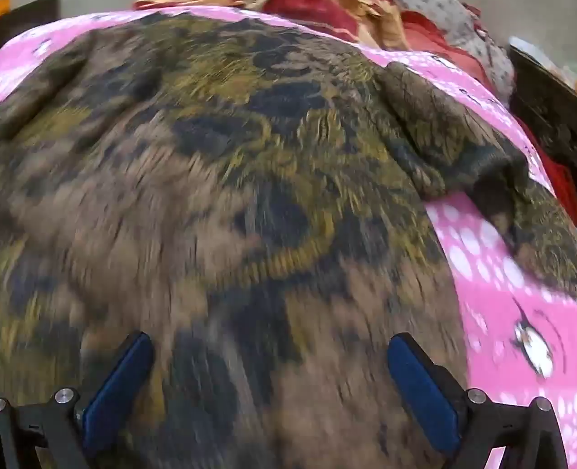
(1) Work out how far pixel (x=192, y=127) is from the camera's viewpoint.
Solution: approximately 169 mm
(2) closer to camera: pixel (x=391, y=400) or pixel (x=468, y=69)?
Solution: pixel (x=391, y=400)
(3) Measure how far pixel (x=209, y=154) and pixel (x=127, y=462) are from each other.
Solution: approximately 160 mm
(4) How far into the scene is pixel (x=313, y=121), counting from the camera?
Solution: approximately 192 mm
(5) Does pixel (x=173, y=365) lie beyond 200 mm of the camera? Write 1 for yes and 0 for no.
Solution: 0
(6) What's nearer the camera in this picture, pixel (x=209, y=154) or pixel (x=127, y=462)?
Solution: pixel (x=127, y=462)
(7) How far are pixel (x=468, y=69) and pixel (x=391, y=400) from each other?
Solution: approximately 928 mm
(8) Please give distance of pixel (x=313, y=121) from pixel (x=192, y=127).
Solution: approximately 85 mm
